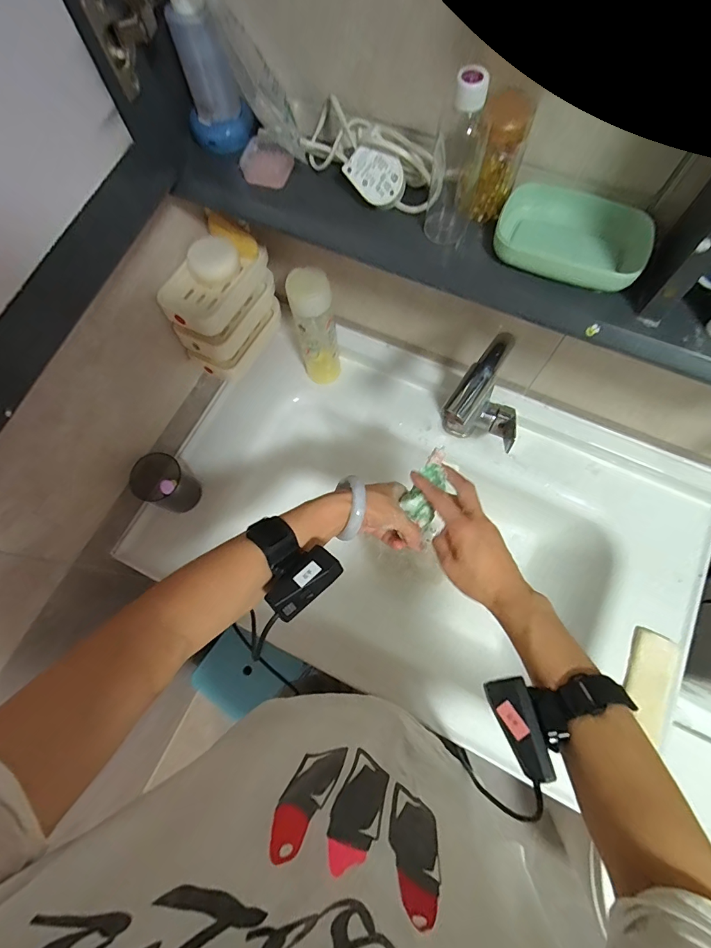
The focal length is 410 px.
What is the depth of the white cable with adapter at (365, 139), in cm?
39.2
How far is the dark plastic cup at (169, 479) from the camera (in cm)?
61.3
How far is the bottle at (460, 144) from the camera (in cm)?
34.1
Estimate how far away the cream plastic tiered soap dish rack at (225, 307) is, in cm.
57.9
